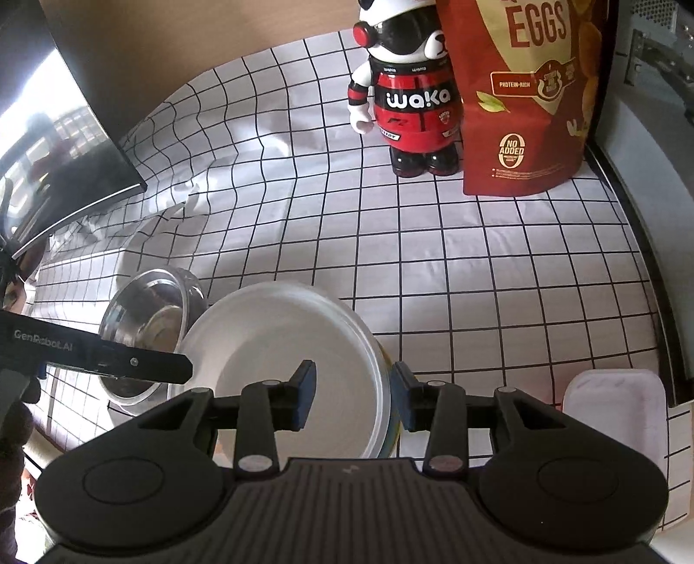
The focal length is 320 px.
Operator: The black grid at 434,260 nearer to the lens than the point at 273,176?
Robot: Yep
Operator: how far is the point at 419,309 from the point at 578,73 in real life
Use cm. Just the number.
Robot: 30.0
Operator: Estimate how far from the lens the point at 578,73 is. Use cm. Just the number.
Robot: 20.0
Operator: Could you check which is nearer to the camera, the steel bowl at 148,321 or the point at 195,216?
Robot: steel bowl at 148,321
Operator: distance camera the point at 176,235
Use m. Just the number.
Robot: 0.441
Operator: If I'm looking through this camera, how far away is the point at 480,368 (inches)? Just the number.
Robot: 10.8
